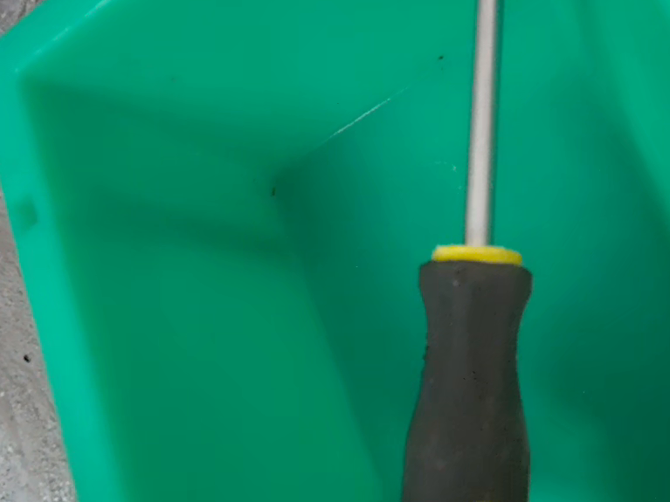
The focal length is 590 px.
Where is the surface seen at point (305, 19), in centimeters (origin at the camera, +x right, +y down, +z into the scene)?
(-0.5, -4.9, 14.0)

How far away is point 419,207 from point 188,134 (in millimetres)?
62

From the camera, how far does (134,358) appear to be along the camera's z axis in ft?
0.391

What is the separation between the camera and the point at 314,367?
0.165 metres

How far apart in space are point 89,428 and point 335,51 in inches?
3.71

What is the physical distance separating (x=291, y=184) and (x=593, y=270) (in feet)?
0.311

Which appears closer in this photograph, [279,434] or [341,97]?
[279,434]

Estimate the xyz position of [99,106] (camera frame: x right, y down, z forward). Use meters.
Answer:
(-0.049, -0.029, 0.143)

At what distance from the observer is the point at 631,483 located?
0.130 metres

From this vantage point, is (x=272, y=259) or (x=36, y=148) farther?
(x=272, y=259)

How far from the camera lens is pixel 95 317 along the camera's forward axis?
0.118 metres

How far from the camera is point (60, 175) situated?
12.7 centimetres

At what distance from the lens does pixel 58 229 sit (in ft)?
0.396

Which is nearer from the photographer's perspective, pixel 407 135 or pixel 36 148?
pixel 36 148

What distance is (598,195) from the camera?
0.142 meters

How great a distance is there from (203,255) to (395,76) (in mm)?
68

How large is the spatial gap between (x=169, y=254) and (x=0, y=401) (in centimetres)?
14.1

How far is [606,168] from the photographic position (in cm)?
14.2

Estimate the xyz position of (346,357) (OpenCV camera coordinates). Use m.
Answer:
(0.005, 0.029, 0.173)

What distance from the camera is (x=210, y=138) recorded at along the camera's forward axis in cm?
16.5
